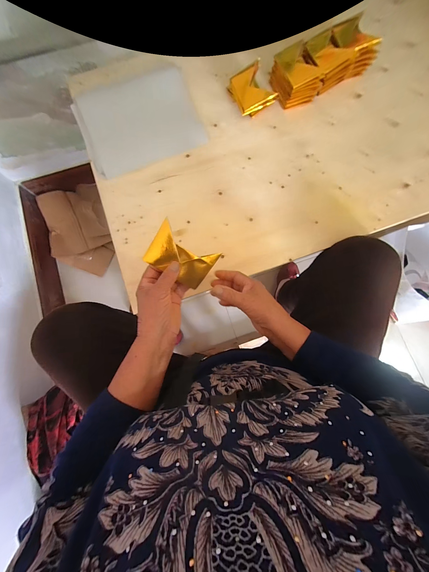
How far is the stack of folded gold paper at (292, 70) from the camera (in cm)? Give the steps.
Endpoints: (280, 51), (309, 102)
Physical size ≈ 13.7 cm
Size in pixels = √((309 - 280)² + (102 - 51)²) = 59 px
Focal length ≈ 220 px
Depth = focal length × physical size / size in pixels = 220 × 13.7 / 59 = 51.1 cm
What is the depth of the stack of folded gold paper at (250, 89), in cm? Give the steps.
Endpoints: (240, 71), (263, 109)
Physical size ≈ 10.4 cm
Size in pixels = √((263 - 240)² + (109 - 71)²) = 44 px
Depth = focal length × physical size / size in pixels = 220 × 10.4 / 44 = 52.0 cm
